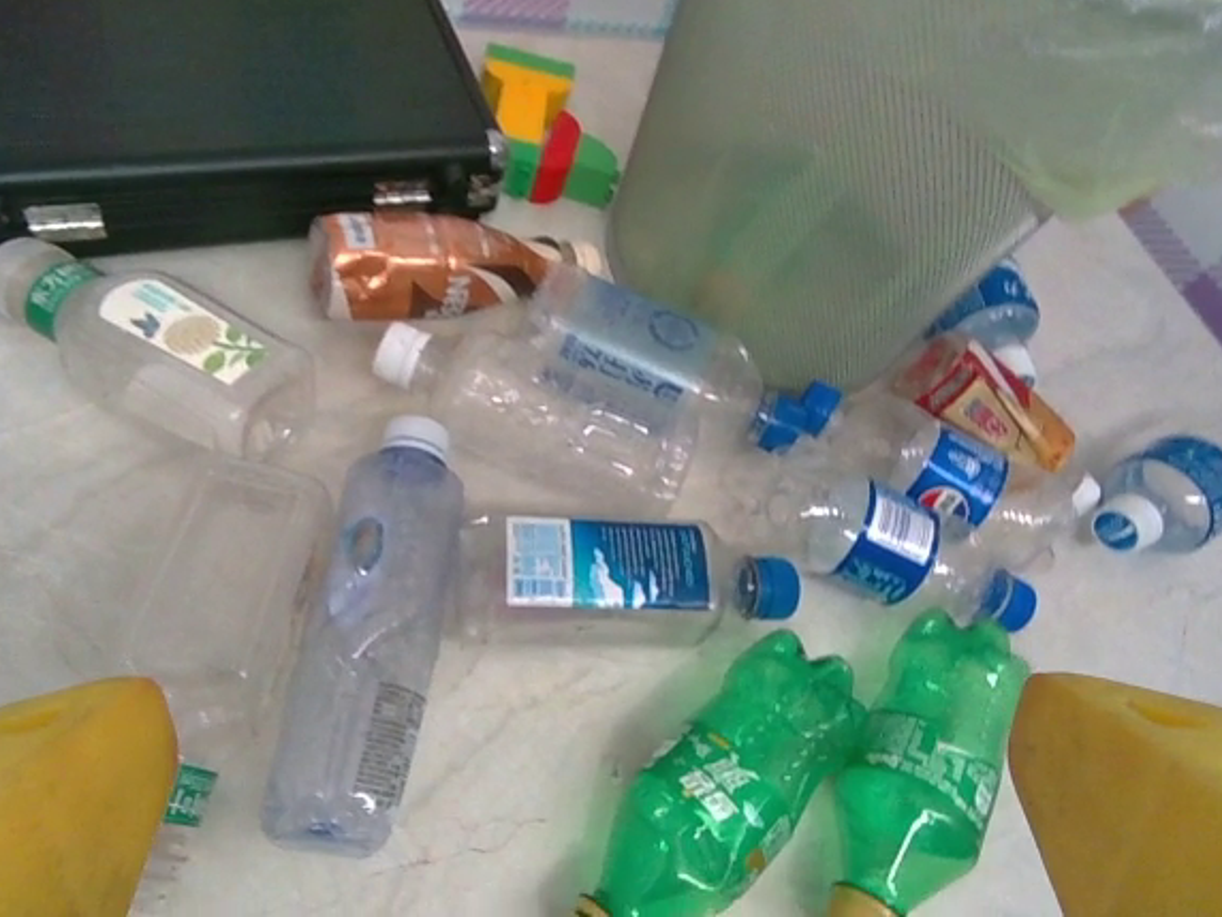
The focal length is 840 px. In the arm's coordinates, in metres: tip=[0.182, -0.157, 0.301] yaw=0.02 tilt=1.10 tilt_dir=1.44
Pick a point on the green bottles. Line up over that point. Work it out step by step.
Green bottles: pixel (735, 766)
Spot straight below the gripper: below the picture
Offset right in the picture ≈ 0.124 m
Offset up in the picture ≈ 0.051 m
Picture right, in the arm's axes = (cos(yaw), sin(yaw)) = (cos(0.02), sin(0.02)) = (1.000, 0.020)
Picture up, in the arm's axes = (-sin(yaw), cos(yaw)) = (-0.020, 1.000)
Move = offset right × picture right + offset up × picture up = 0.124 × (1.000, 0.020) + 0.051 × (-0.020, 1.000) = (0.123, 0.053) m
Goal = tip + move = (0.182, -0.157) + (0.123, 0.053) = (0.305, -0.104) m
Length of the move = √(0.123² + 0.053²) = 0.134 m
Lined up before moving (within 0.02 m)? 0.134 ≥ 0.02, so no
